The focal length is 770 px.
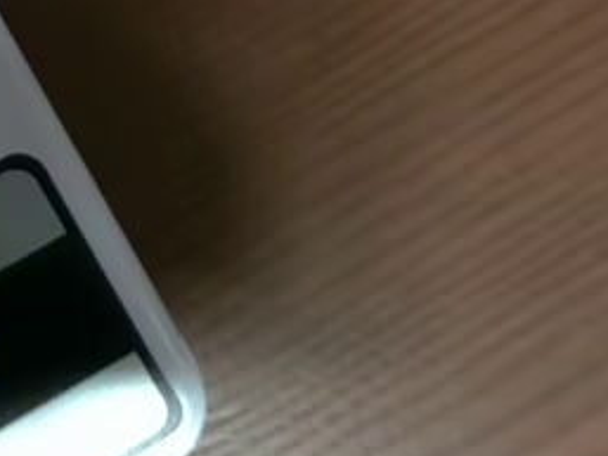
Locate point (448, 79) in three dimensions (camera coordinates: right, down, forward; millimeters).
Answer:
(28, -30, 165)

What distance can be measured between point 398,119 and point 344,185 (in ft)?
0.057

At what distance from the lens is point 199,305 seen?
0.490ft

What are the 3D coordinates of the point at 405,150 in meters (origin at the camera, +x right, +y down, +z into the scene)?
(0.020, -0.016, 0.163)

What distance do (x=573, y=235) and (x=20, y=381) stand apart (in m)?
0.119

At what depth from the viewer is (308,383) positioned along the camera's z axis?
0.157 meters

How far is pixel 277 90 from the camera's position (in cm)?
15.3

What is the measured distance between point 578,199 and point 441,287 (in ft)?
0.118

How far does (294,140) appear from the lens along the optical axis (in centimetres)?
15.5

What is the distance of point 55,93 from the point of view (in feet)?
0.457

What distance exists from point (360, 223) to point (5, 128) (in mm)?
74

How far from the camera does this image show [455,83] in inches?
6.52

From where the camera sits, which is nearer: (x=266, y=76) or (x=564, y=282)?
(x=266, y=76)

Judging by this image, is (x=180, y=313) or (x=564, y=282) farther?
(x=564, y=282)

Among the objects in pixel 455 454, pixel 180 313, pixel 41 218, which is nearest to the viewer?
pixel 41 218

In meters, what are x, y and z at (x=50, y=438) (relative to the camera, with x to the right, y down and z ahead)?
(-0.043, 0.036, 0.124)

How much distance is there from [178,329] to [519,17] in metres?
0.095

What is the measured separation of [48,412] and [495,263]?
0.319 ft

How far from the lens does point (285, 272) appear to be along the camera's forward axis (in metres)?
0.155

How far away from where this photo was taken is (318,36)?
0.156m

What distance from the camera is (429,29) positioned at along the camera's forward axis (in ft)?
0.536

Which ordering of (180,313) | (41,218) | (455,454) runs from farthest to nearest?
(455,454) → (180,313) → (41,218)

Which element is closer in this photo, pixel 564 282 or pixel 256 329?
pixel 256 329
